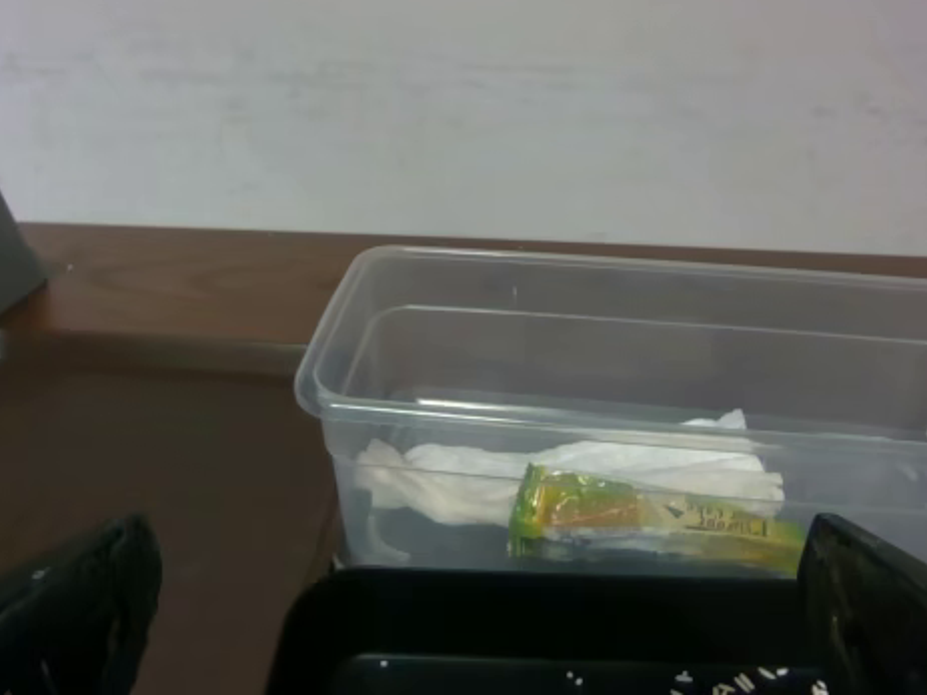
how far do the fingers have to go forward to get to the wrapper at column 639, row 515
I need it in cm. Just the number. Answer: 15.1
distance left right from fingers to the wrapper at column 639, row 515, in cm? Answer: right: 7.2
